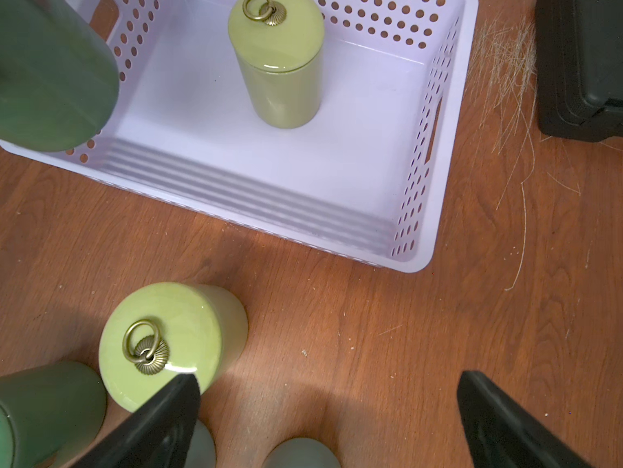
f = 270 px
what's the gap in depth from the yellow-green canister @ 172,332 to pixel 498,118
122 mm
What's the camera's distance to pixel 82,98?
158 mm
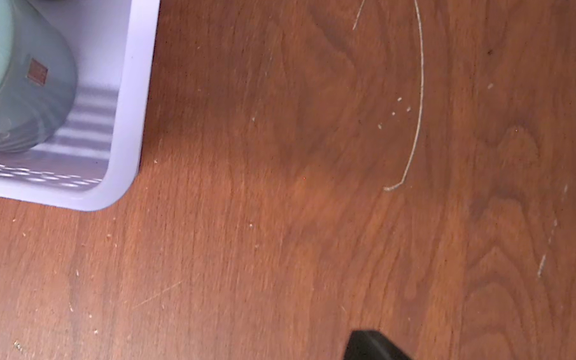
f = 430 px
What's the camera's distance to pixel 321,271?
237 mm
